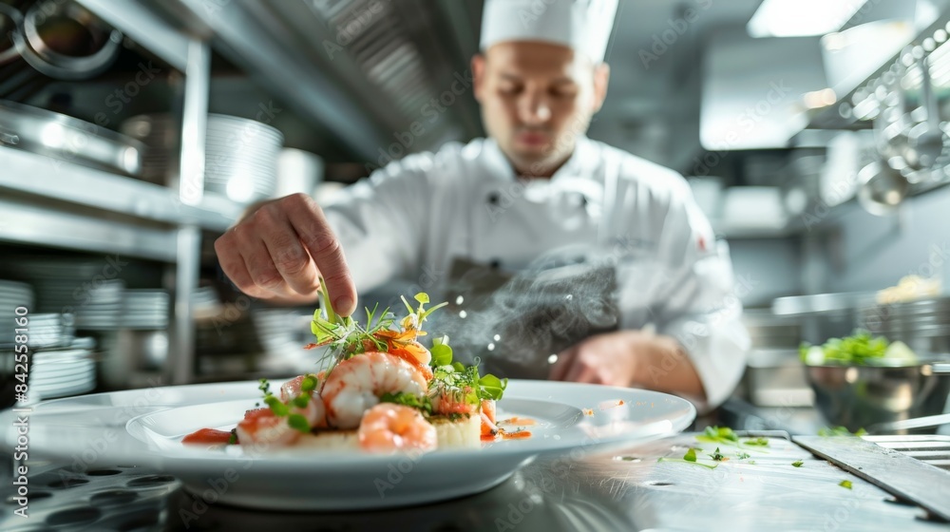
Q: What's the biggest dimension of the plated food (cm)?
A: 16.8 cm.
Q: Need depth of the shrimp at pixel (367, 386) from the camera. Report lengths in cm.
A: 37.7 cm.
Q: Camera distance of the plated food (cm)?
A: 37.6 cm.
